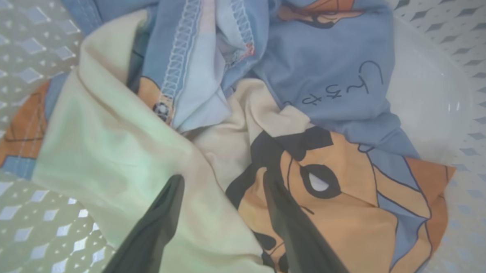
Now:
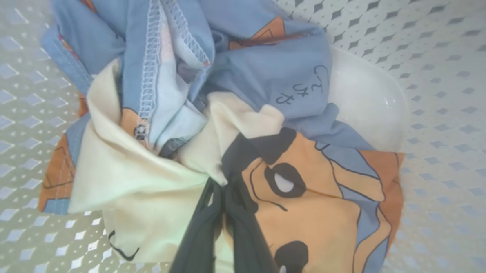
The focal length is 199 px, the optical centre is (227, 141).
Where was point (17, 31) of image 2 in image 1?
out of view
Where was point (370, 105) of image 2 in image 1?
[430, 104]
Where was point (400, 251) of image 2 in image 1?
[427, 267]
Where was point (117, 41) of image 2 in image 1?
out of view
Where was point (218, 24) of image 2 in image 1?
out of view
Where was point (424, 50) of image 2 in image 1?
out of view
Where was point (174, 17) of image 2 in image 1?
out of view
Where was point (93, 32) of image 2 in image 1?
out of view
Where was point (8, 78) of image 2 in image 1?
out of view
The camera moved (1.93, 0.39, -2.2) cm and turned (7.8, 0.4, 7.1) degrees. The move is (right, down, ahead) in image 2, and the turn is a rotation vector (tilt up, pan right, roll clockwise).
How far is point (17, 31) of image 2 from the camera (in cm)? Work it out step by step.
In image 1: out of view, so can't triangulate
Depth by eye ~ 8.8 cm
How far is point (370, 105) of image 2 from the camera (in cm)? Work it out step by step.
In image 1: (430, 104)
Lens distortion: too large to triangulate
Depth by eye ~ 14.8 cm
